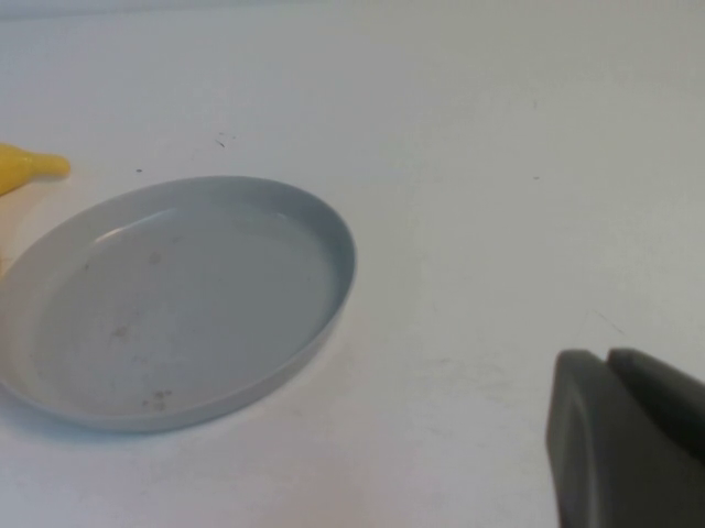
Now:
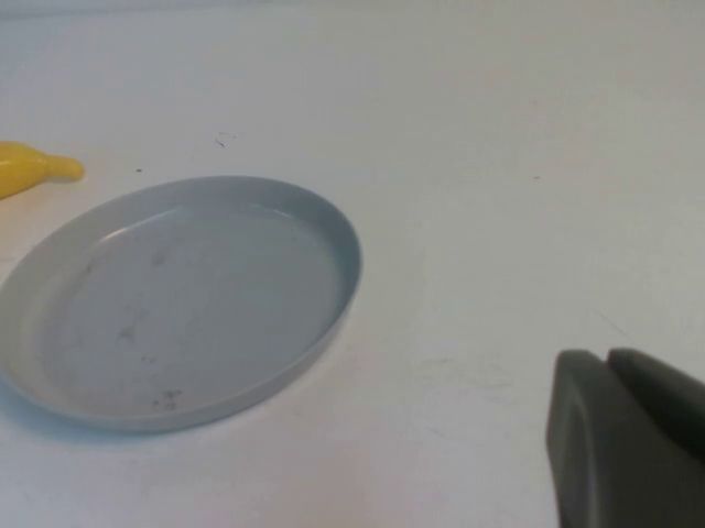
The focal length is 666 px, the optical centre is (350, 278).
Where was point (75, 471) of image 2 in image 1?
[67, 471]
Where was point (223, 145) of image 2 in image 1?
[218, 146]
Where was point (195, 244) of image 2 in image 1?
[190, 244]
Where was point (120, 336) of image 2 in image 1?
[114, 335]
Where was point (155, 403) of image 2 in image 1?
[148, 403]
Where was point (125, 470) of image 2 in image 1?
[116, 470]
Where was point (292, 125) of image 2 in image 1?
[288, 126]
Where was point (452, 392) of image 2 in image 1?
[445, 392]
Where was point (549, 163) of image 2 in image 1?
[544, 164]
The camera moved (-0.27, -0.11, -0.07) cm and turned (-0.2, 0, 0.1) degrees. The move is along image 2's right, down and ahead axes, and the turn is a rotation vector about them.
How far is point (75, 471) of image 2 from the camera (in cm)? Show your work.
Same point in image 1: (67, 471)
Lens distortion: small
Without the rotation = (67, 471) rotated by (0.2, 0, -0.1) degrees = (68, 469)
Parallax in x = 68 - 75 = -7 px, too small to triangulate
Depth: about 28.5 cm
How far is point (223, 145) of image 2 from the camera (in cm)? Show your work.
Same point in image 1: (218, 146)
Lens distortion: small
Without the rotation = (218, 146) rotated by (0.2, 0, -0.1) degrees = (218, 144)
Parallax in x = 218 - 223 = -5 px, too small to triangulate
Depth: about 48.9 cm
